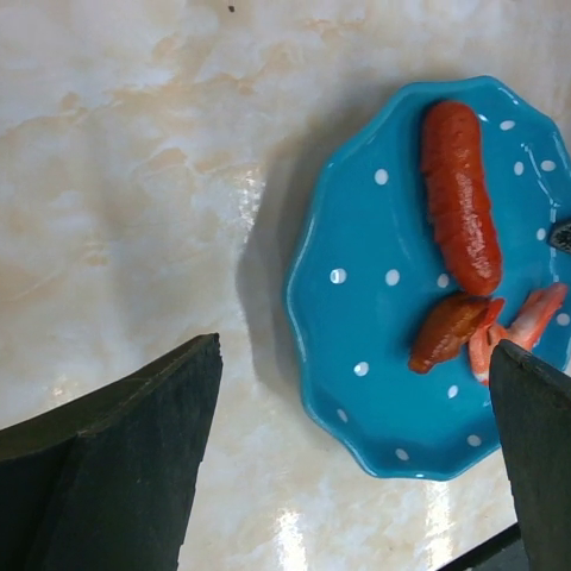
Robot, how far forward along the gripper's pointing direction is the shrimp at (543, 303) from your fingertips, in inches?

3.9

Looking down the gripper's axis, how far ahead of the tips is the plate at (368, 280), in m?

0.074

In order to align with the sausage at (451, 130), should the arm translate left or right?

right

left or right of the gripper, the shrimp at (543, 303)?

right

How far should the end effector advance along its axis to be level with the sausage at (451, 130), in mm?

116

